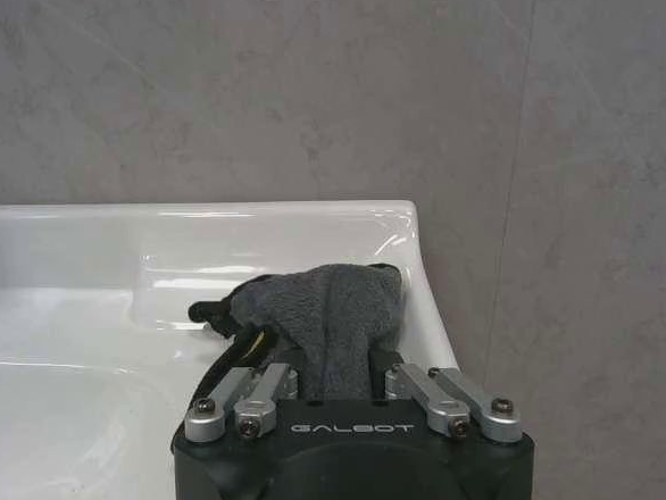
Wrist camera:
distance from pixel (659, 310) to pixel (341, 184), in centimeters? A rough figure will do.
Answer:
32
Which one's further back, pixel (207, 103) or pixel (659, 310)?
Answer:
pixel (659, 310)
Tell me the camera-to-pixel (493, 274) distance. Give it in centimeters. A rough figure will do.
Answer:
40
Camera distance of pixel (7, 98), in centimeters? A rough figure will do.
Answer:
33
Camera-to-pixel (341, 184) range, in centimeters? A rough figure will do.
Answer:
36
